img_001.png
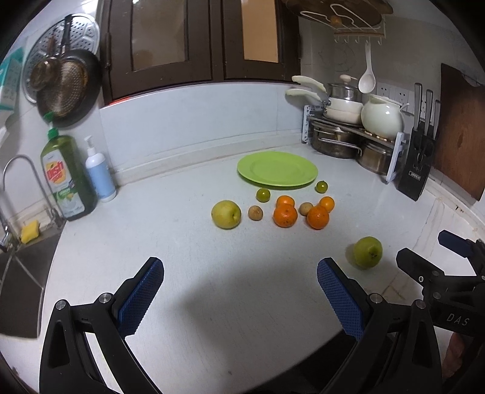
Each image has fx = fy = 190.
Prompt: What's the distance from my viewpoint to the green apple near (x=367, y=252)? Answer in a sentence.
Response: The estimated depth of the green apple near (x=367, y=252) from the camera is 0.217 m.

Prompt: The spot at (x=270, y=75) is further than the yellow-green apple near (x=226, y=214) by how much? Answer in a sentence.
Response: The depth gap between the yellow-green apple near (x=226, y=214) and the farther spot at (x=270, y=75) is 0.289 m.

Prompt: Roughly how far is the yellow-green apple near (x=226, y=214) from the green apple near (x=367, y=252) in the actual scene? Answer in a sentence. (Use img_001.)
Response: The direct distance between the yellow-green apple near (x=226, y=214) and the green apple near (x=367, y=252) works out to 0.231 m.

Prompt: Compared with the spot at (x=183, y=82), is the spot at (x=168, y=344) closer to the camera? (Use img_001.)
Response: yes

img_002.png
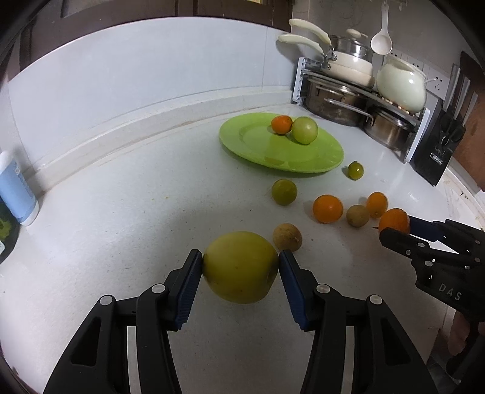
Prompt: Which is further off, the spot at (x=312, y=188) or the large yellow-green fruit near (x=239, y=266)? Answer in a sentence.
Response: Out of the spot at (x=312, y=188) and the large yellow-green fruit near (x=239, y=266), the one further from the camera is the spot at (x=312, y=188).

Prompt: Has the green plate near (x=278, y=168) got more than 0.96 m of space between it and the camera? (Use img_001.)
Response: no

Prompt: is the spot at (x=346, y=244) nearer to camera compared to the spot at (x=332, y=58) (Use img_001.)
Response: yes

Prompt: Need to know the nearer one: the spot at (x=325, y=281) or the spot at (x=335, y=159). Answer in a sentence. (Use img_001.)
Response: Between the spot at (x=325, y=281) and the spot at (x=335, y=159), the lens is nearest to the spot at (x=325, y=281).

